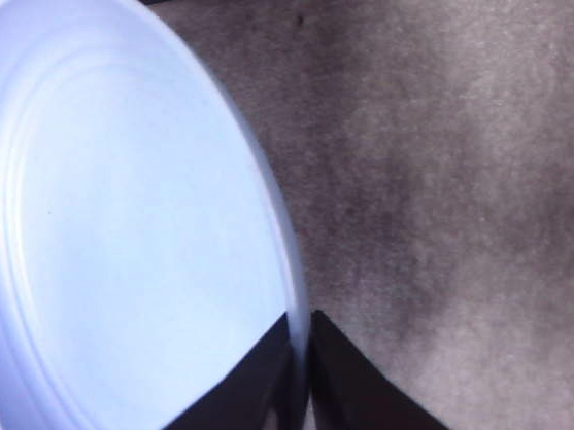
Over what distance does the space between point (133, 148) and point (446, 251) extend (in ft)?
0.370

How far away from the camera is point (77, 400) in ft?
0.672

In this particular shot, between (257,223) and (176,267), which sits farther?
(176,267)

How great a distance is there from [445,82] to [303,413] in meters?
0.115

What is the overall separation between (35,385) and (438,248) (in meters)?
0.183

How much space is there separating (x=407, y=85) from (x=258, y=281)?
8.7cm

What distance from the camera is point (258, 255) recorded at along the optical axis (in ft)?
0.442

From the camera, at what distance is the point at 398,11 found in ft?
0.544

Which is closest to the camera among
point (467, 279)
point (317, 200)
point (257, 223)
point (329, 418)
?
point (329, 418)

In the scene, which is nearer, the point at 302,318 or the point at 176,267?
the point at 302,318

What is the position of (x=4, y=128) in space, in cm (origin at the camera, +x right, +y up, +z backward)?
(-11.5, 3.6, -19.5)

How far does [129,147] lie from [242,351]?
0.263ft

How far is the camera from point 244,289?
0.466ft

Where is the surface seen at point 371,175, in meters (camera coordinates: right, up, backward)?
(0.031, 0.015, -0.171)

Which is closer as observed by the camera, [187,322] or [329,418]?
[329,418]

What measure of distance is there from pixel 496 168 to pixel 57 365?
19.8 cm

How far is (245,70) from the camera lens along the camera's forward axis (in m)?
0.204

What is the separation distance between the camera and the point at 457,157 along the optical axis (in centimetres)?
15.4

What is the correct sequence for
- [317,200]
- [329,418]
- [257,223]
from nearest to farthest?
[329,418]
[257,223]
[317,200]

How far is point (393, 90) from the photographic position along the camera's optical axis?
167 mm

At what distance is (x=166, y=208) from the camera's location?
16.1 cm

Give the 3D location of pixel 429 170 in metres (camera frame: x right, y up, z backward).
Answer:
(0.049, 0.015, -0.159)

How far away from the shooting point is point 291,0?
19.1 cm
